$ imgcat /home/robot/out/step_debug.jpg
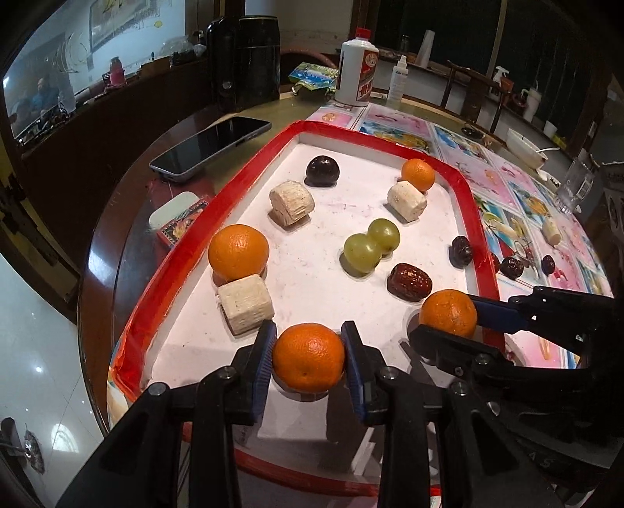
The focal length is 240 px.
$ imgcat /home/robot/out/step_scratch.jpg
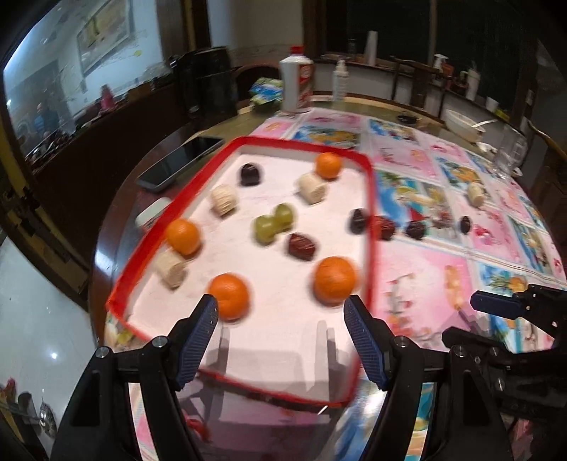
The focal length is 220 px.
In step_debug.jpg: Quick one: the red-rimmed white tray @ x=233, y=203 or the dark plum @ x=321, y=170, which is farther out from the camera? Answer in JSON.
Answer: {"answer": "dark plum"}
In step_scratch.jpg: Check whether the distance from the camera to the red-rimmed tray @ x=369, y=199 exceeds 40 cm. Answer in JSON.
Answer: {"answer": false}
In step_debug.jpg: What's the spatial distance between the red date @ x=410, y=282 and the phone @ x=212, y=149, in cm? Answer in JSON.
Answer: {"answer_cm": 24.8}
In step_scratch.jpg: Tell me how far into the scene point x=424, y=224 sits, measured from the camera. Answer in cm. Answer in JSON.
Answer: {"answer_cm": 22.9}
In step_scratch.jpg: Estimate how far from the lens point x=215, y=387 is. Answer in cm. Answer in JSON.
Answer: {"answer_cm": 12.8}
